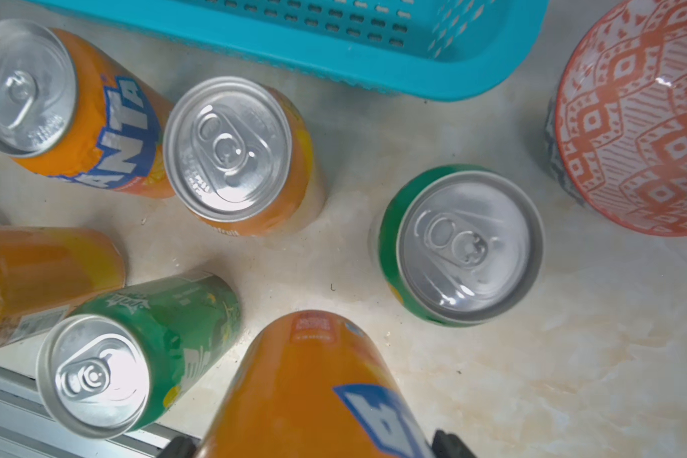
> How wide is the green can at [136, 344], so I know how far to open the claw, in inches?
about 2 in
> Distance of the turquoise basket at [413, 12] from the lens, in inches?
about 9 in
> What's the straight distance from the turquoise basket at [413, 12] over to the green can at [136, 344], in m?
about 0.25 m
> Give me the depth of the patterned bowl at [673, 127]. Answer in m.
about 0.20 m
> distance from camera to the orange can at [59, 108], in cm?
about 14 cm
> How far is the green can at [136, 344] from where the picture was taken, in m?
about 0.15 m
